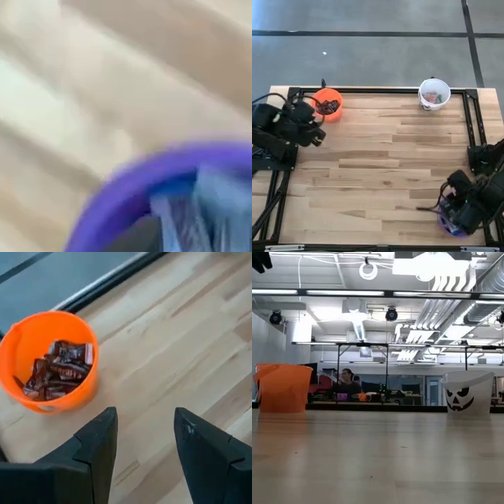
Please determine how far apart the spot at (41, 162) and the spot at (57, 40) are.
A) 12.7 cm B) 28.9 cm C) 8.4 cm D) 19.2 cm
C)
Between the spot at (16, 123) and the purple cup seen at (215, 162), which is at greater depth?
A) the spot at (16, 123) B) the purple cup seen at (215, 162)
A)
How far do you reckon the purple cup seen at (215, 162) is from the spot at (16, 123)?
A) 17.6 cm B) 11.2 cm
A)
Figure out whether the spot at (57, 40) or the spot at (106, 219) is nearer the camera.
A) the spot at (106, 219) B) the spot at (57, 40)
A)
